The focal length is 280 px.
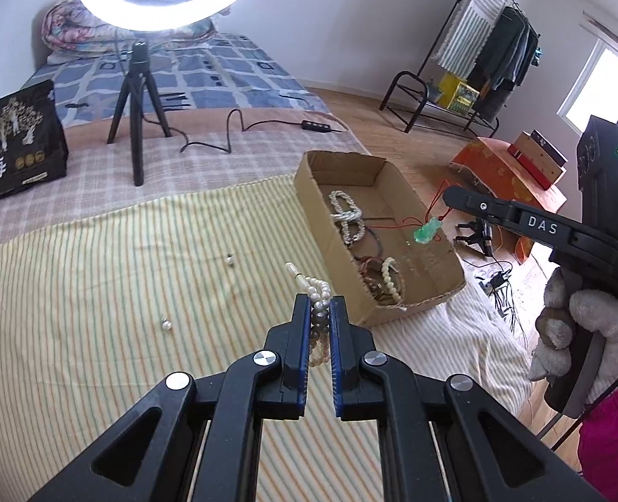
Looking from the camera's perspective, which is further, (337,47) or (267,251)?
(337,47)

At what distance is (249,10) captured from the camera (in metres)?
1.083

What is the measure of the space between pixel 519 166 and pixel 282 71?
1517 millimetres

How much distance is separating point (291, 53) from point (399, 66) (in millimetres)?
934

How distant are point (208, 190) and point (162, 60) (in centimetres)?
70.5

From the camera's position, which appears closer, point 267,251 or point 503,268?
point 267,251

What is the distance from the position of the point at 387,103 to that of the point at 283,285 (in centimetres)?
211.8

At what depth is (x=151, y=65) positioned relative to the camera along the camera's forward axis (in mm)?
630

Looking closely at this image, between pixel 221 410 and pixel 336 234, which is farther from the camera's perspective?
pixel 336 234

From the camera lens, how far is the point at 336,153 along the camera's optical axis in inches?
16.28

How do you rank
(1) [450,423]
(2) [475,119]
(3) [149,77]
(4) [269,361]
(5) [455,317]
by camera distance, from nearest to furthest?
1. (1) [450,423]
2. (4) [269,361]
3. (3) [149,77]
4. (5) [455,317]
5. (2) [475,119]

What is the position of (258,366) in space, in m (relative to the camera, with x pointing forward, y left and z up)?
(0.073, 0.014, -0.033)

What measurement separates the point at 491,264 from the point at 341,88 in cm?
157.7

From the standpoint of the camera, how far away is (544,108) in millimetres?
1766

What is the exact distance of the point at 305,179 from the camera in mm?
375

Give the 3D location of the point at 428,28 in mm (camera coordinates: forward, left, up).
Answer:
(1525, -923, 1718)

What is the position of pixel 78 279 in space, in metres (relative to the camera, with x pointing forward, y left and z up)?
(0.227, 0.250, -0.036)

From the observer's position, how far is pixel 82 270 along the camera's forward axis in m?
0.235

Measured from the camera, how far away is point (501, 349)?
1.154 ft

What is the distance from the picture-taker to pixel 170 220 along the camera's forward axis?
0.316 metres

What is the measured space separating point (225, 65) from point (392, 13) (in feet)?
4.790

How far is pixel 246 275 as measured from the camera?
308 mm

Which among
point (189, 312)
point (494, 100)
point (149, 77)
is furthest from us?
point (494, 100)
